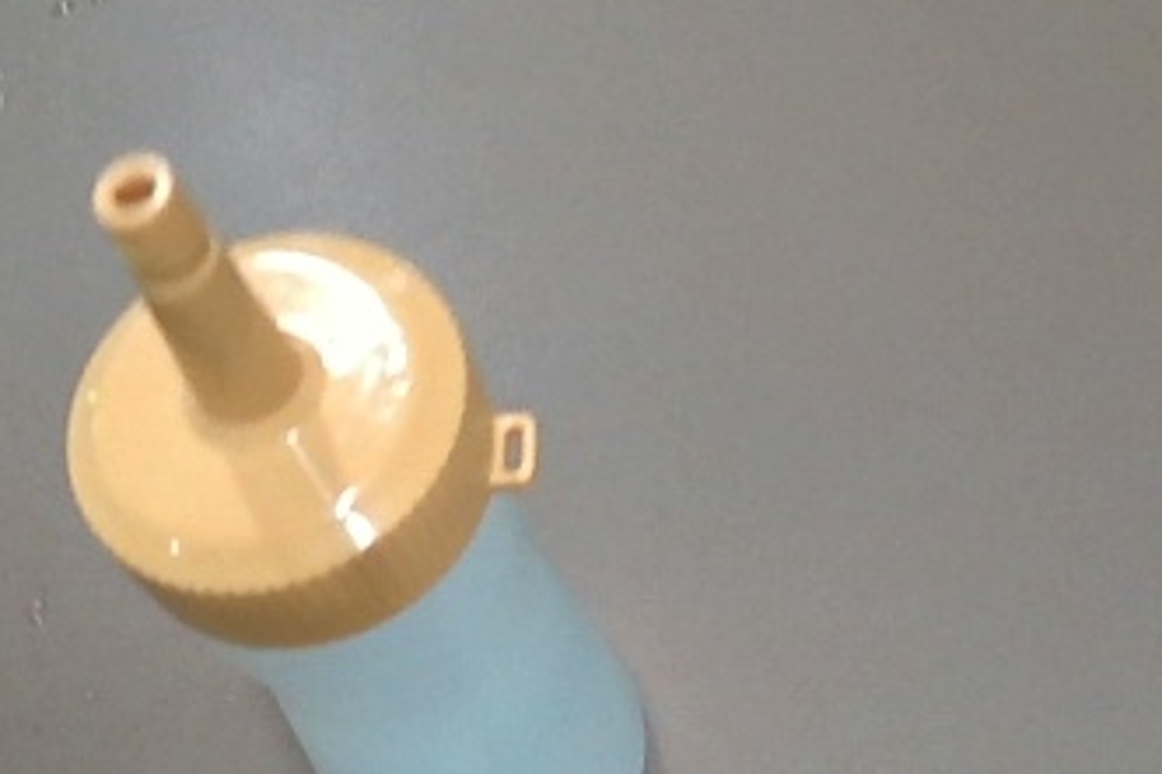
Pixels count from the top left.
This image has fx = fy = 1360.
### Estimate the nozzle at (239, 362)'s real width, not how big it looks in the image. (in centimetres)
1.0

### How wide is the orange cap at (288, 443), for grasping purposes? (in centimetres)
5.5

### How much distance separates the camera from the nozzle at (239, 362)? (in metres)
0.158

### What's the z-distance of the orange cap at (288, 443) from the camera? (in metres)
0.164

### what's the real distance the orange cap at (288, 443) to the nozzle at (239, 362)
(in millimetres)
12

